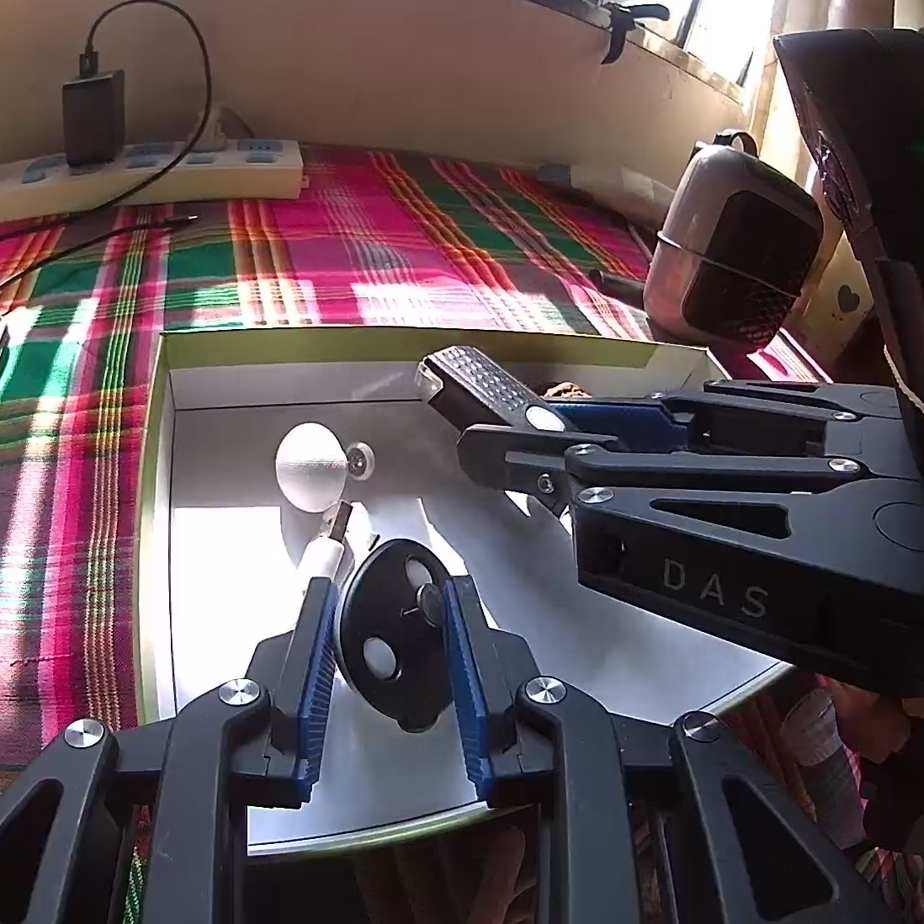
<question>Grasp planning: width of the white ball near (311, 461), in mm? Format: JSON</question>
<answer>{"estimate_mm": 21}</answer>
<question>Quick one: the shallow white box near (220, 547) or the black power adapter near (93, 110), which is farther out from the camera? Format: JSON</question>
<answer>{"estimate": "black power adapter"}</answer>
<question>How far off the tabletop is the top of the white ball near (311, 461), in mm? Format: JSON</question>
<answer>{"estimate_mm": 25}</answer>
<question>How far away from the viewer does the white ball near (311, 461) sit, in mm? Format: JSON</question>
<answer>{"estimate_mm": 147}</answer>
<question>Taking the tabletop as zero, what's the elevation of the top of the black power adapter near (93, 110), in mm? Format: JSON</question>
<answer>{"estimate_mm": 93}</answer>
